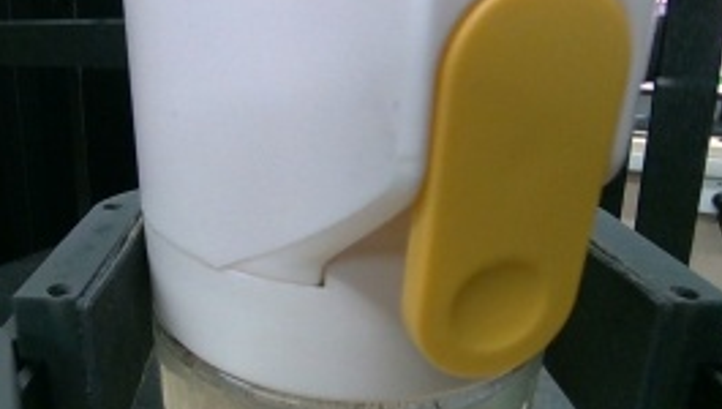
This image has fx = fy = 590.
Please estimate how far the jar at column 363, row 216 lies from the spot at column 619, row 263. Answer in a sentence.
The jar at column 363, row 216 and the spot at column 619, row 263 are 4.2 cm apart.
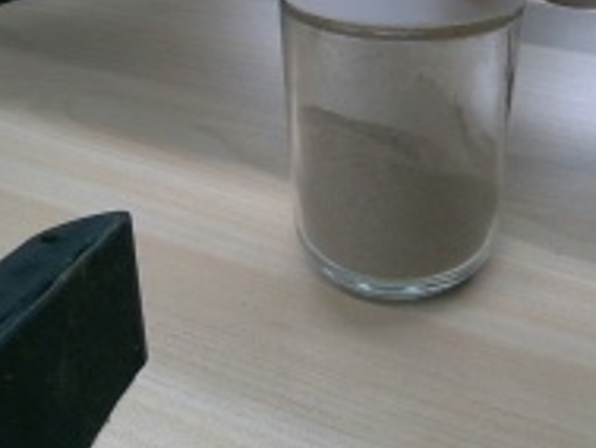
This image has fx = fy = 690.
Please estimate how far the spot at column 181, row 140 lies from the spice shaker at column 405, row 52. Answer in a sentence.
The spot at column 181, row 140 and the spice shaker at column 405, row 52 are 15.3 cm apart.
